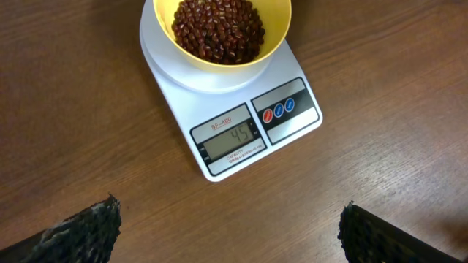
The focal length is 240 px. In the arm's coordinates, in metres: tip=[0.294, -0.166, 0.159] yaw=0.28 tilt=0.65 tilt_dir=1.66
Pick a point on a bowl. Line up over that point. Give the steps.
Bowl: pixel (276, 28)
Where the gripper would land: (211, 189)
Gap right in the image: about 0.056 m
Gap up in the image: about 0.154 m
Image right, in the arm's axes = (cos(yaw), sin(yaw)) = (cos(0.28), sin(0.28)) = (0.961, 0.276)
Image up, in the arm's axes = (-sin(yaw), cos(yaw)) = (-0.276, 0.961)
Move = gap right * image right + gap up * image up = 0.056 * (0.961, 0.276) + 0.154 * (-0.276, 0.961) = (0.011, 0.163) m
New position = tip + move = (0.294, -0.166) + (0.011, 0.163) = (0.305, -0.003) m
Length of the move = sqrt(0.011^2 + 0.163^2) = 0.163 m
Lined up before the move (within 0.02 m)? 0.163 >= 0.02, so no
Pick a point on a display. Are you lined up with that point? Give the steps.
Display: pixel (236, 136)
Where the gripper would land: (211, 189)
Gap right in the image: about 0.025 m
Gap up in the image: about 0.056 m
Image right, in the arm's axes = (cos(yaw), sin(yaw)) = (cos(0.28), sin(0.28)) = (0.961, 0.276)
Image up, in the arm's axes = (-sin(yaw), cos(yaw)) = (-0.276, 0.961)
Move = gap right * image right + gap up * image up = 0.025 * (0.961, 0.276) + 0.056 * (-0.276, 0.961) = (0.009, 0.061) m
New position = tip + move = (0.294, -0.166) + (0.009, 0.061) = (0.303, -0.105) m
Length of the move = sqrt(0.009^2 + 0.061^2) = 0.062 m
Lined up (within 0.02 m)? 0.062 >= 0.02, so no
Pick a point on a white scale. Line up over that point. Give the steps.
White scale: pixel (244, 112)
Where the gripper would land: (211, 189)
Gap right in the image: about 0.033 m
Gap up in the image: about 0.082 m
Image right, in the arm's axes = (cos(yaw), sin(yaw)) = (cos(0.28), sin(0.28)) = (0.961, 0.276)
Image up, in the arm's axes = (-sin(yaw), cos(yaw)) = (-0.276, 0.961)
Move = gap right * image right + gap up * image up = 0.033 * (0.961, 0.276) + 0.082 * (-0.276, 0.961) = (0.009, 0.088) m
New position = tip + move = (0.294, -0.166) + (0.009, 0.088) = (0.303, -0.078) m
Length of the move = sqrt(0.009^2 + 0.088^2) = 0.088 m
Lined up before the move (within 0.02 m)? 0.088 >= 0.02, so no
